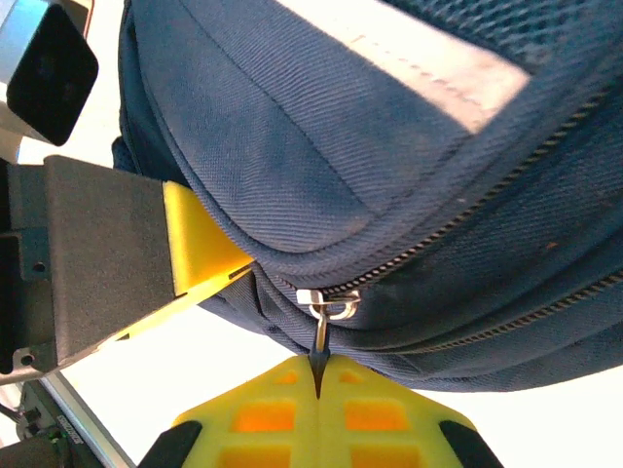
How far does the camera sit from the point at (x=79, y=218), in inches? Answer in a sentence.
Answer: The estimated depth of the point at (x=79, y=218) from the camera is 4.2 in.
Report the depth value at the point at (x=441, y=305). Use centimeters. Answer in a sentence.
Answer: The range from the camera to the point at (x=441, y=305) is 9.0 cm.
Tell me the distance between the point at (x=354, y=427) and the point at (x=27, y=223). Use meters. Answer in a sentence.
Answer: The actual distance between the point at (x=354, y=427) and the point at (x=27, y=223) is close to 0.106 m.
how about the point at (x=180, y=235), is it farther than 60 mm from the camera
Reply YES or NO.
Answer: YES
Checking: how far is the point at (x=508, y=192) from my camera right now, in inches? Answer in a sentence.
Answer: From the viewpoint of this photo, the point at (x=508, y=192) is 2.7 in away.
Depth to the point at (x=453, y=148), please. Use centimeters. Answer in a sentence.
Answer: Looking through the camera, the point at (x=453, y=148) is about 6.6 cm away.
